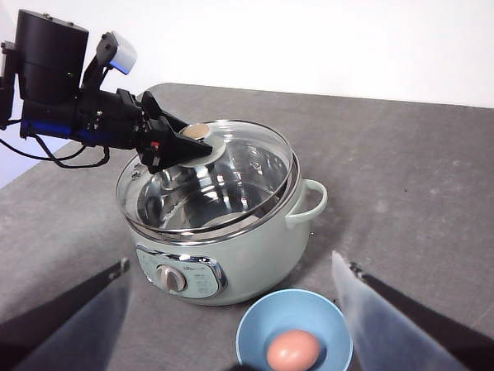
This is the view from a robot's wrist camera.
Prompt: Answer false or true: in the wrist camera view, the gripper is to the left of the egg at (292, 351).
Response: True.

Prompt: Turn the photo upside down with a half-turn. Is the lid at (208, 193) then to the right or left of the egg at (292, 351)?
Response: Right.

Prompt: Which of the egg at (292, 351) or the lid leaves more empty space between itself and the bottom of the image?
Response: The lid.

